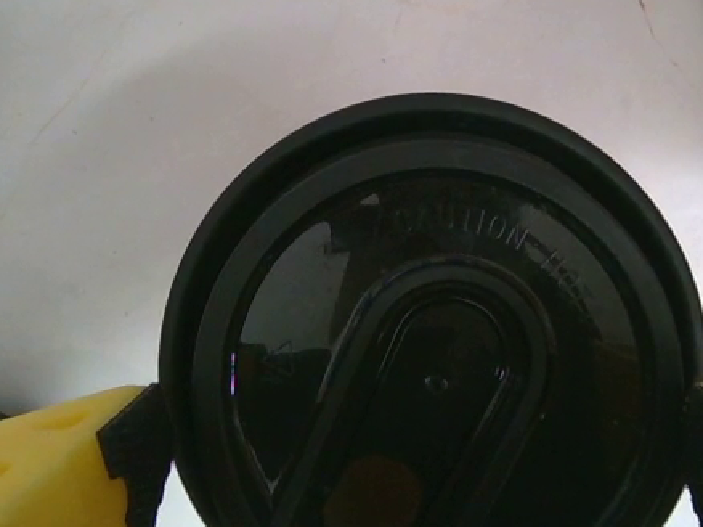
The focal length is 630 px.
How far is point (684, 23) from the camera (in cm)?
21.5
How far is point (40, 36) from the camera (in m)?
0.215
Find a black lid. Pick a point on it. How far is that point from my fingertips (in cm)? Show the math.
Where the fingertips would meet: pixel (422, 415), depth ≈ 9.4 cm
Black lid: pixel (434, 349), depth ≈ 9.0 cm
Ahead = object depth − fingertip depth = 9.0 − 9.4 = -0.4 cm
Right of the fingertips ≈ 0.2 cm
Down from the fingertips ≈ -1.1 cm
Total distance = √(ahead² + right² + down²) = √((-0.4)² + 0.2² + (-1.1)²) = 1.2 cm
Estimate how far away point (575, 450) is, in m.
0.091
